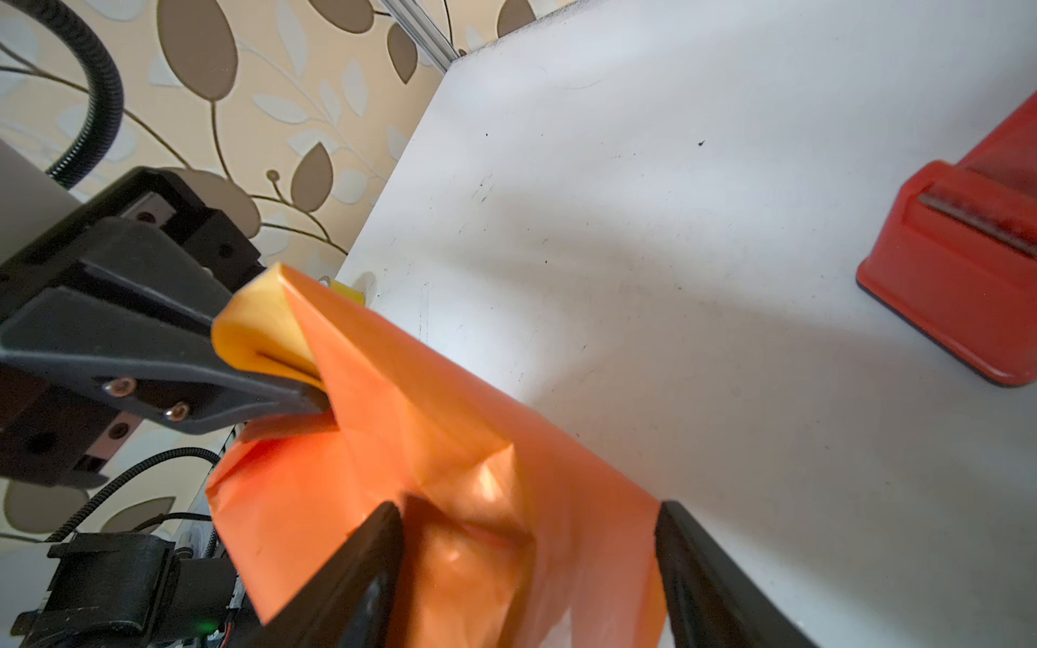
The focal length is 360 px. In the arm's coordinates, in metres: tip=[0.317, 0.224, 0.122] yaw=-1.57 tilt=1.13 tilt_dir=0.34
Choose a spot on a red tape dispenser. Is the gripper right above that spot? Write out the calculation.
Red tape dispenser: at (948, 268)
Going straight down, the gripper lands at: (662, 536)
Gap right in the picture ≈ 0.120 m
Gap up in the picture ≈ 0.064 m
Picture right, in the arm's axes = (cos(yaw), sin(yaw)) = (cos(-1.57), sin(-1.57)) = (0.001, -1.000)
Picture up, in the arm's axes = (-sin(yaw), cos(yaw)) = (1.000, 0.001)
Move = gap right × picture right + gap up × picture up = 0.120 × (0.001, -1.000) + 0.064 × (1.000, 0.001) = (0.064, -0.120) m
Goal = tip + move = (0.317, 0.224) + (0.064, -0.120) = (0.381, 0.104) m
Length of the move = √(0.064² + (-0.120)²) = 0.136 m
Lined up (within 0.02 m)? 0.136 ≥ 0.02, so no
